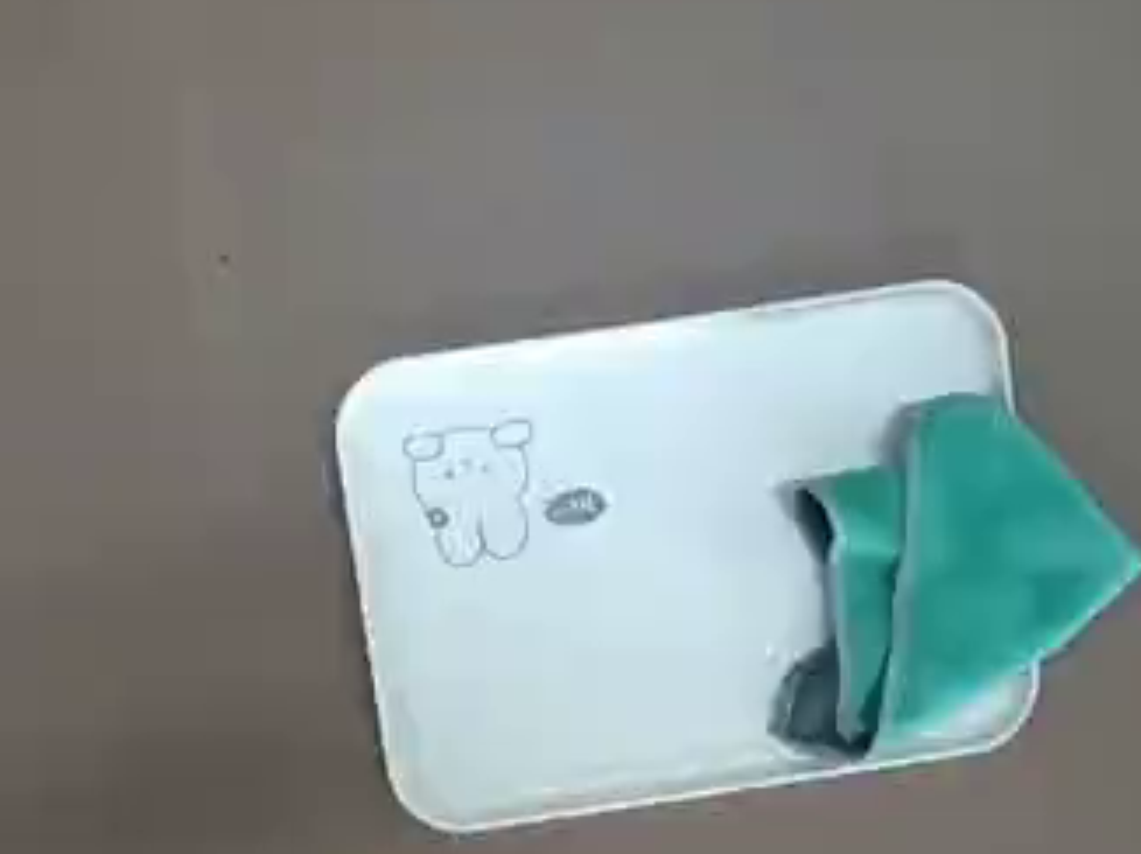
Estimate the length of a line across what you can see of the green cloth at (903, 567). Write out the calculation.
Real size ≈ 11.3 cm
Edges: (837, 475), (989, 685)
Size in pixels = sqrt((989 - 837)^2 + (685 - 475)^2) = 259 px
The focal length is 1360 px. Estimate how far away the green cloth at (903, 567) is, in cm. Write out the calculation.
Depth = focal length * real size / size in pixels = 1360 * 11.3 / 259 = 59.3 cm
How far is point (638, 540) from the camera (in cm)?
62.6
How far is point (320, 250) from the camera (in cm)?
60.9
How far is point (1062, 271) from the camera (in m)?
0.620
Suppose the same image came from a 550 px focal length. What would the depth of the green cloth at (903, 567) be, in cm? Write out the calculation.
Depth = focal length * real size / size in pixels = 550 * 11.3 / 259 = 24.0 cm
